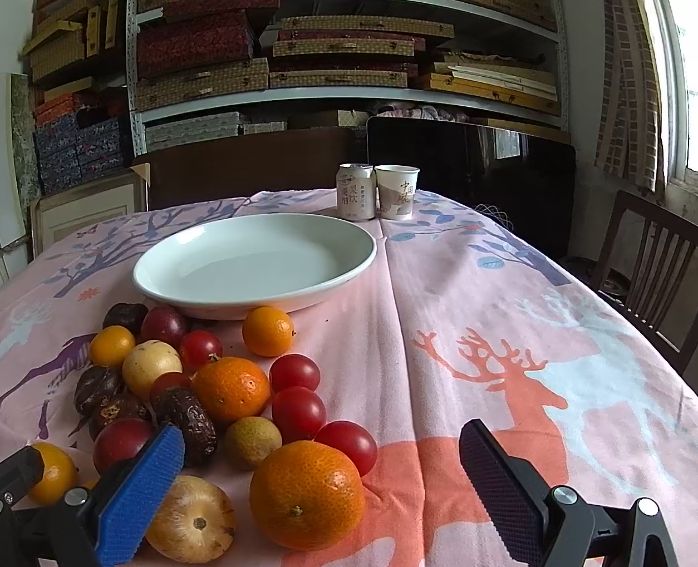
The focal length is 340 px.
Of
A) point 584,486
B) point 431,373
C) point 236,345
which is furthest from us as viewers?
point 236,345

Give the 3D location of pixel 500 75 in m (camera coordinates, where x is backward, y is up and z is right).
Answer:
(-1.183, 0.915, 0.659)

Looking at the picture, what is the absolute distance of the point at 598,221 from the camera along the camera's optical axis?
4.065 ft

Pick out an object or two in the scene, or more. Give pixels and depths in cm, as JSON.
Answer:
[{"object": "dark red fruit", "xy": [163, 326], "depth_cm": 22.4}, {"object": "plate we note cherry tomatoes", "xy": [294, 373], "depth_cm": 19.3}, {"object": "table", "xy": [517, 338], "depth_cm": 25.8}, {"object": "paper cup", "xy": [397, 190], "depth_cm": 53.1}, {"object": "pale yellow fruit", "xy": [190, 517], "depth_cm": 9.9}, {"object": "fruits", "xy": [231, 394], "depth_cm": 16.1}]

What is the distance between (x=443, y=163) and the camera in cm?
123.3

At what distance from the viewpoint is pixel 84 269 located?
0.411m

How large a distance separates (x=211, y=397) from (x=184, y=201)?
127.8cm

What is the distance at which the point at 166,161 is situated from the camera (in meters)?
1.176

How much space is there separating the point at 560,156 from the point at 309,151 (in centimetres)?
108.5

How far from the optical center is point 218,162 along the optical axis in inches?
47.74

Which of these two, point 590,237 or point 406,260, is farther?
point 590,237

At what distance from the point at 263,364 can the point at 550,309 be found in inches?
10.60

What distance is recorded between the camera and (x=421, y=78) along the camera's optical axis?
1.211m

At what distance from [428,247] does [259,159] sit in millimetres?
1007

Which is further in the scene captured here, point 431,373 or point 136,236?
point 136,236

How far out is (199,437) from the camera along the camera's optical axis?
13.9 centimetres

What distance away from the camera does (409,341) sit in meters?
0.250

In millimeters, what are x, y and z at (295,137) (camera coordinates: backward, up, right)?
(-1222, 563, -192)
